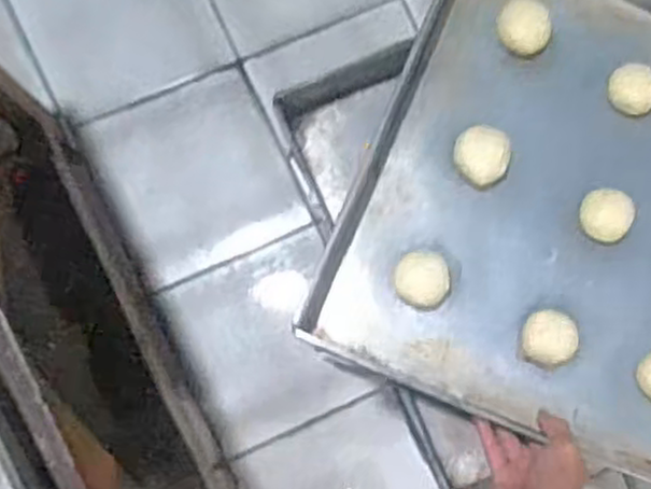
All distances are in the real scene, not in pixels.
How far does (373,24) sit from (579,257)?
0.758 m

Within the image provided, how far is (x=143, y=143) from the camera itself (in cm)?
147.0

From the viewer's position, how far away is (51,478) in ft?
2.084

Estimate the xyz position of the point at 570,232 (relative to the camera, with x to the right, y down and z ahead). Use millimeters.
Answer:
(247, -13, 799)

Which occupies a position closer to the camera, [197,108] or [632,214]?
[632,214]

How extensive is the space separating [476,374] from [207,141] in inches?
32.87

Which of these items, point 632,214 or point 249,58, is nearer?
point 632,214

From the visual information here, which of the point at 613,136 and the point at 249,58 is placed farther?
the point at 249,58

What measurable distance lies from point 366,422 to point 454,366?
61.2cm

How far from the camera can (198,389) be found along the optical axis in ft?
4.512

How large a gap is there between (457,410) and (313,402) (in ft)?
2.014

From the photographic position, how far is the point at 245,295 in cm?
137.9

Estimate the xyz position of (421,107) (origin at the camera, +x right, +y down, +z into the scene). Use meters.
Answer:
(0.097, -0.134, 0.818)

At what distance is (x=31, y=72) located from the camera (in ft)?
4.801

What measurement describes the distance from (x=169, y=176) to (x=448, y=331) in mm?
811

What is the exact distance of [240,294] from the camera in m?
1.381

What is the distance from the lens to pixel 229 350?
1.362m

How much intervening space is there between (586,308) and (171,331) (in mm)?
797

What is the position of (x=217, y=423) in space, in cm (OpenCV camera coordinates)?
(-17.3, 29.7, 136.7)

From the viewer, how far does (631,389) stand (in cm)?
76.5

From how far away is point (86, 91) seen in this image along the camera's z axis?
1.467 m
